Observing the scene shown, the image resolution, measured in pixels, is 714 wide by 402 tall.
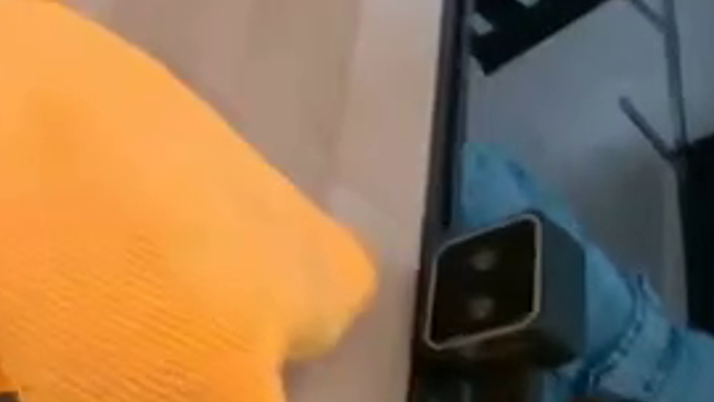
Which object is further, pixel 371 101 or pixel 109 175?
pixel 371 101

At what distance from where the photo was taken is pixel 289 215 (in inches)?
9.43

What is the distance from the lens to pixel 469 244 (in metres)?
0.30

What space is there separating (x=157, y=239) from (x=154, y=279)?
1.0cm

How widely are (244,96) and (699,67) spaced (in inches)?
115.54

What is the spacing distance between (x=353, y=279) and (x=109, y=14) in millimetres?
114

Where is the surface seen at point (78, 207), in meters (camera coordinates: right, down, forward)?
(-0.057, 0.001, 0.169)

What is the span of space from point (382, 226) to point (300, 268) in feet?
0.33

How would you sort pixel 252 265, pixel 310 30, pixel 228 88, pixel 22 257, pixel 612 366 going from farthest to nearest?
pixel 612 366 → pixel 310 30 → pixel 228 88 → pixel 252 265 → pixel 22 257

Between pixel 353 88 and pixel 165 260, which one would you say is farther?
pixel 353 88

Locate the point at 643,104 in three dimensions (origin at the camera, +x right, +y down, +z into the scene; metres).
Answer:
(0.786, -0.261, 2.600)

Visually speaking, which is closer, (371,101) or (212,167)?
(212,167)

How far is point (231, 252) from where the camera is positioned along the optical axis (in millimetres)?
179

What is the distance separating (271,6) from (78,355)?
203 mm

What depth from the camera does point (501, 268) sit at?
0.29m

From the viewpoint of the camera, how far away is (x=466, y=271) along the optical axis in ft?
0.98

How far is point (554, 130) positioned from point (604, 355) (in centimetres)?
154.4

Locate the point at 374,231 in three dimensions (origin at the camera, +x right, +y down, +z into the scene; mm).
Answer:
(5, 12, 319)

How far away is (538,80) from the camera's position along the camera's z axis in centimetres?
223.9

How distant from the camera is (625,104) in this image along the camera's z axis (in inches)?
99.24

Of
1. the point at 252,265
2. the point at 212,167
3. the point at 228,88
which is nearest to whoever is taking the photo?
the point at 252,265

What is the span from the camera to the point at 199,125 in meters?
0.23

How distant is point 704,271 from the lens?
89.94 inches
